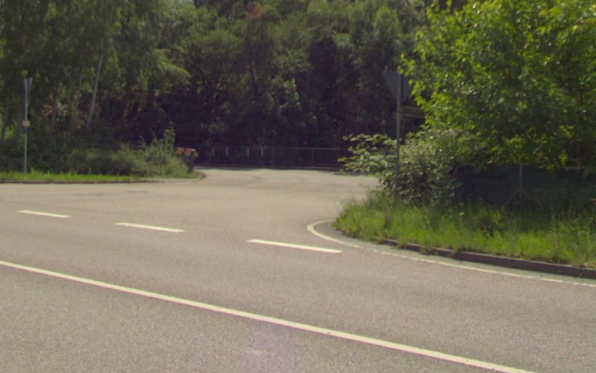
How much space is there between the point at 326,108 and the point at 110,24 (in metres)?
17.3

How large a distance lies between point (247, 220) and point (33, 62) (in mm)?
19179

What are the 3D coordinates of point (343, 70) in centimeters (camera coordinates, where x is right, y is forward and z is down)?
(281, 4683, -703)

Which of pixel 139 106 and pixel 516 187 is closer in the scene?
pixel 516 187

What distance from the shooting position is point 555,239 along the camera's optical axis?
10128mm

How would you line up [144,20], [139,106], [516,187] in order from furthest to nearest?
[139,106]
[144,20]
[516,187]

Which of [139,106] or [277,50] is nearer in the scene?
[277,50]

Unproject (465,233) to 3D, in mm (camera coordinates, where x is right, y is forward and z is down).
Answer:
(2296, 10773, 615)

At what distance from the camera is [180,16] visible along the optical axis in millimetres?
46988

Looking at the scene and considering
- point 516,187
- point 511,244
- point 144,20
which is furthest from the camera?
point 144,20

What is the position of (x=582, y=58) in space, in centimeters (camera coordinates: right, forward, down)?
(512, 1398, -229)

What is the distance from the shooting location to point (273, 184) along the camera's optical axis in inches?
1203

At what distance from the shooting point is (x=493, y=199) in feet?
43.6

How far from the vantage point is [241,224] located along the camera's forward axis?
13695 mm

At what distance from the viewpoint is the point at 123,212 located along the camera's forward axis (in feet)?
50.9

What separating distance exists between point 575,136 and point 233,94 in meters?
32.0

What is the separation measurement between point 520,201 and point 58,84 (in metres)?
24.3

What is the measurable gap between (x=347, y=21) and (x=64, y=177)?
79.2 ft

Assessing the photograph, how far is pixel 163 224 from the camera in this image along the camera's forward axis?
1299 centimetres

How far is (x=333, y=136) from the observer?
1706 inches

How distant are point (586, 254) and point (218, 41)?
120 ft

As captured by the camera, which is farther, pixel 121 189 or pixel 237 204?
pixel 121 189

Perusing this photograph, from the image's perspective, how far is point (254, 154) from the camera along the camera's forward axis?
139 ft
